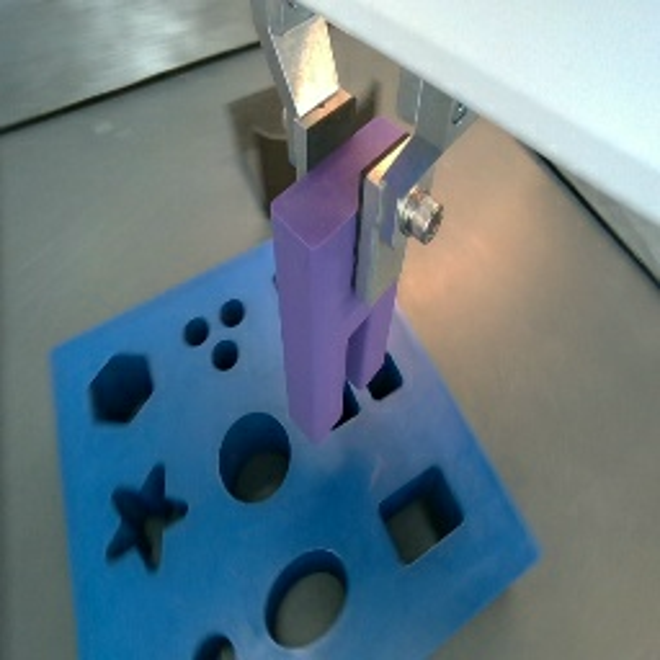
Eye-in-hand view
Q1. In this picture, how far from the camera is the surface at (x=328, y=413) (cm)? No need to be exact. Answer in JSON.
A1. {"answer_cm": 20}

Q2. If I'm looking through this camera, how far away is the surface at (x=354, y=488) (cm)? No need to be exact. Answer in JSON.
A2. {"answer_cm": 23}

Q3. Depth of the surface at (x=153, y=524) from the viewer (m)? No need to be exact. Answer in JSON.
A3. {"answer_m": 0.26}

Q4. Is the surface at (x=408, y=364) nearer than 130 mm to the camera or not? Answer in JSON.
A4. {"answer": false}

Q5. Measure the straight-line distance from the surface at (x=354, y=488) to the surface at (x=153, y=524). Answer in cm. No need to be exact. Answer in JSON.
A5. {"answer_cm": 13}

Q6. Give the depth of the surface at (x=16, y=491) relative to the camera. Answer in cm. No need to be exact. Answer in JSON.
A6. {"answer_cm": 28}

